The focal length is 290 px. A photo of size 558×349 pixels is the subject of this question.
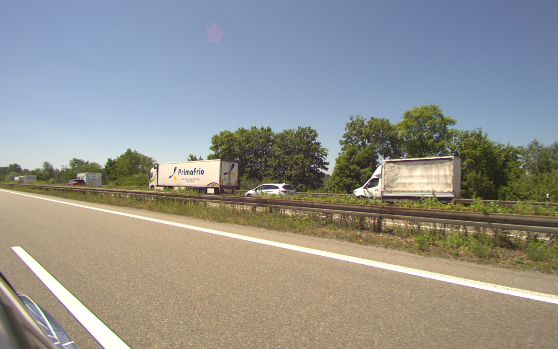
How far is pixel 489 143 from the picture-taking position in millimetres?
26536

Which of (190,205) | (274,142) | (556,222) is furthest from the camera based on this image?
(274,142)

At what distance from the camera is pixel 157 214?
1227 cm

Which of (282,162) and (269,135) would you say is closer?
(282,162)

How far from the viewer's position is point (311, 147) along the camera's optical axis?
38117 millimetres

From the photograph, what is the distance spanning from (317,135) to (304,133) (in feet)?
6.72

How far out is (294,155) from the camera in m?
40.1

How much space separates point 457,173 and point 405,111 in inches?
575

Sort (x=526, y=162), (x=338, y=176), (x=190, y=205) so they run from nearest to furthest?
(x=190, y=205)
(x=526, y=162)
(x=338, y=176)

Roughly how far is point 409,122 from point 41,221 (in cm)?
3020

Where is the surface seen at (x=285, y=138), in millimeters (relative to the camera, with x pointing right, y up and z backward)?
(1508, 4882, -41746)

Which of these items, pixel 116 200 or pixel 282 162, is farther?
pixel 282 162

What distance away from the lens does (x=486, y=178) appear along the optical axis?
16379 mm

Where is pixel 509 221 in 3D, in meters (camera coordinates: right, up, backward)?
(4.68, -0.94, -5.79)

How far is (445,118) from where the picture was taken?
1145 inches

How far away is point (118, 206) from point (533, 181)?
31241 mm

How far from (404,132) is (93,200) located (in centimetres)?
2794

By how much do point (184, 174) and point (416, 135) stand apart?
1032 inches

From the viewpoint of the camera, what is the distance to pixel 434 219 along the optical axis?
661 centimetres

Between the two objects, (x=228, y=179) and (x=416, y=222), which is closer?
(x=416, y=222)

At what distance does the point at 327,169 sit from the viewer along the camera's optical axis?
1599 inches

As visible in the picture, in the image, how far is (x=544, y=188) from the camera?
21125mm

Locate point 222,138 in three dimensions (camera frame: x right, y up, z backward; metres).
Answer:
(-8.42, 5.60, -47.11)
